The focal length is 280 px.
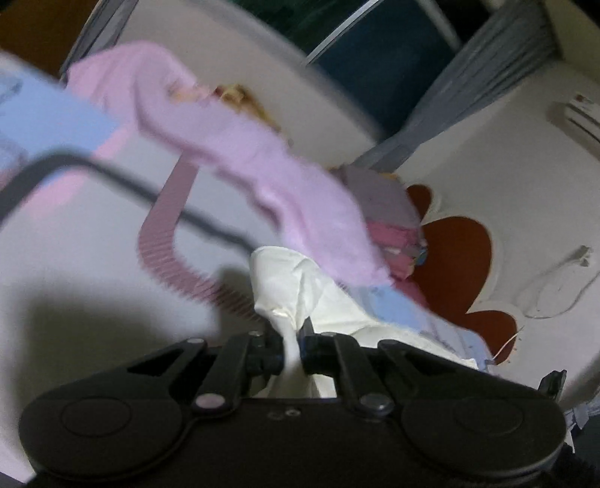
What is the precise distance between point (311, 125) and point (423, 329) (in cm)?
142.6

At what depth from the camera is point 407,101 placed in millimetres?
1536

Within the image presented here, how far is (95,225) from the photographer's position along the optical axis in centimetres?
15.1

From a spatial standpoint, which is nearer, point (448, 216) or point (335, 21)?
point (335, 21)

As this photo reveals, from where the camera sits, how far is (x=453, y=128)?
1.64 metres

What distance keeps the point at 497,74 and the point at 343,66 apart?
114.9 centimetres

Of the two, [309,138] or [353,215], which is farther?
[309,138]

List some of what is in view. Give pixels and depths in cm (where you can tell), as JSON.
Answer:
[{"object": "lilac garment", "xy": [244, 165]}, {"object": "red heart-shaped headboard", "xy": [458, 255], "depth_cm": 143.2}, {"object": "patterned bedsheet", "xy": [94, 263], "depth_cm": 13.8}, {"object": "cream-white garment", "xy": [296, 282]}]

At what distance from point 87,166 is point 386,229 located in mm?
1332

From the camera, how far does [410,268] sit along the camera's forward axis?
57.36 inches

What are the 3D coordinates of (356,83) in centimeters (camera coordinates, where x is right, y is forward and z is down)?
(36.2, 143.5, -105.1)

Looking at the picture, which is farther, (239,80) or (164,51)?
(239,80)

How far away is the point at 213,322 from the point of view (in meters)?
0.18

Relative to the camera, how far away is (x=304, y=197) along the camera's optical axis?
1.668 feet

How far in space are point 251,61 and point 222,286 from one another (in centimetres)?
149.4

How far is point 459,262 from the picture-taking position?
1.41 m

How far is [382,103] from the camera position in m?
1.54

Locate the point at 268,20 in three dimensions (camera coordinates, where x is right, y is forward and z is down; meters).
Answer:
(-0.155, 1.102, -1.273)
